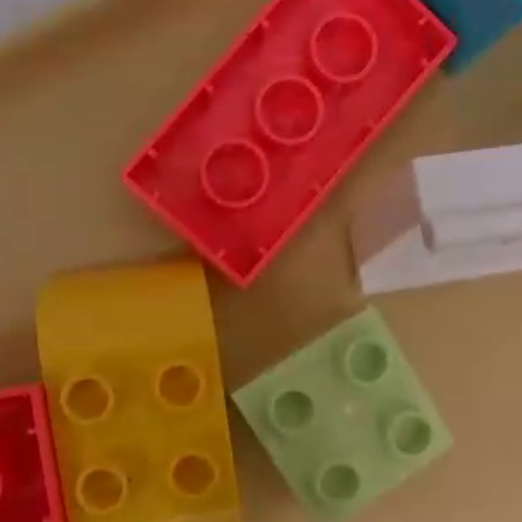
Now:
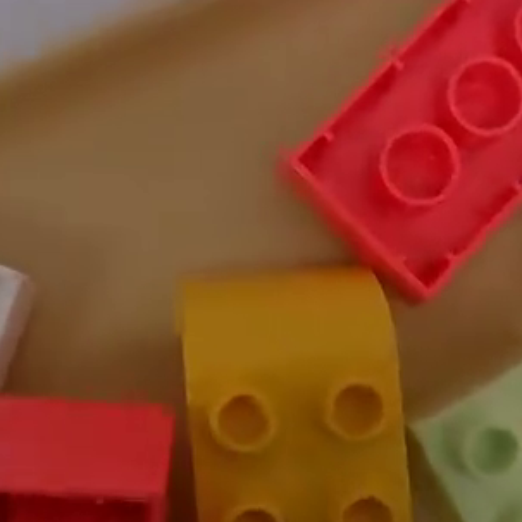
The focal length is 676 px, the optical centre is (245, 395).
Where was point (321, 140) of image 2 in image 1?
[146, 157]
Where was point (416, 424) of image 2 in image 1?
[234, 392]
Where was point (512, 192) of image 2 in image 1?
[313, 192]
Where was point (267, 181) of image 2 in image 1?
[114, 188]
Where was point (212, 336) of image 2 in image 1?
[60, 332]
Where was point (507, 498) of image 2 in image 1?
[308, 448]
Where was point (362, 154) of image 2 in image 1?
[185, 165]
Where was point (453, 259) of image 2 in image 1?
[265, 252]
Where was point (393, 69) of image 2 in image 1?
[205, 92]
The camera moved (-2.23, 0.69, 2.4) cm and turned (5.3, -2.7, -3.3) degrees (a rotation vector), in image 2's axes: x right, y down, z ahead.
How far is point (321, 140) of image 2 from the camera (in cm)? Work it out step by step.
In image 1: (146, 157)
Lens distortion: small
Without the rotation = (146, 157) rotated by (-5.3, 2.7, 3.3) degrees = (192, 222)
Shift in x = 192 - 321 = -129 px
Pixels from centre = 192 - 245 = -53 px
Depth = (focal length · move right - pixels from centre · move ahead) / shift = (676 · (-2.23) - (-53) · 2.4) / (-129) = (-1507.48 - (-127.2)) / (-129) = -1380.28 / (-129) = 10.7 cm
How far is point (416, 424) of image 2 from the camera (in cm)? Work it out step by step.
In image 1: (234, 392)
Lens distortion: small
Without the rotation = (234, 392) rotated by (-5.3, 2.7, 3.3) degrees = (264, 455)
Shift in x = 264 - 416 = -152 px
Pixels from centre = 264 - 245 = 19 px
Depth = (focal length · move right - pixels from centre · move ahead) / shift = (676 · (-2.23) - 19 · 2.4) / (-152) = (-1507.48 - 45.6) / (-152) = -1553.08 / (-152) = 10.2 cm
